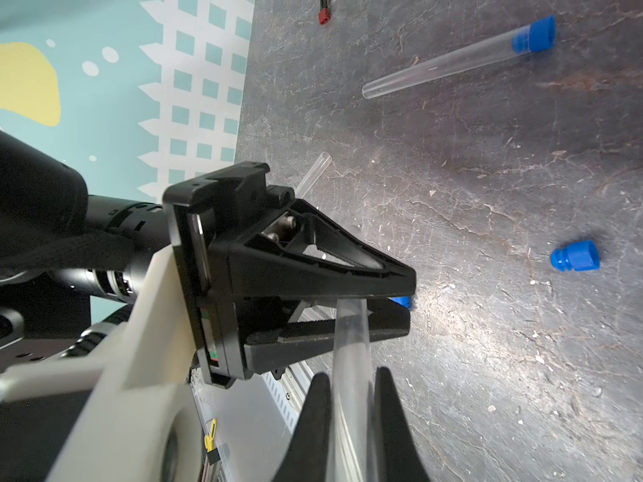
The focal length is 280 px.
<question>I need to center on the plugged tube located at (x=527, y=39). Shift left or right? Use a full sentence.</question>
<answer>Horizontally, the plugged tube located at (x=527, y=39) is offset from the gripper to the right.</answer>
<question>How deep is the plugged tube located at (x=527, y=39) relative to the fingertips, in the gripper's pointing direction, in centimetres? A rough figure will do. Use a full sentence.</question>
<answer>The along-axis distance from the fingertips to the plugged tube located at (x=527, y=39) works out to 15 centimeters.</answer>
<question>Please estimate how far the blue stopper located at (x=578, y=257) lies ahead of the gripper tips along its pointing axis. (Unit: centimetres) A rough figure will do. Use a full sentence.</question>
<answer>In the gripper's forward direction, the gap from the tips to the blue stopper located at (x=578, y=257) measures 8 centimeters.</answer>
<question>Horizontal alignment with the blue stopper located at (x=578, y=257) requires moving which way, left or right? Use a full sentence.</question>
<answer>Relative to the gripper, the blue stopper located at (x=578, y=257) is on the right.</answer>
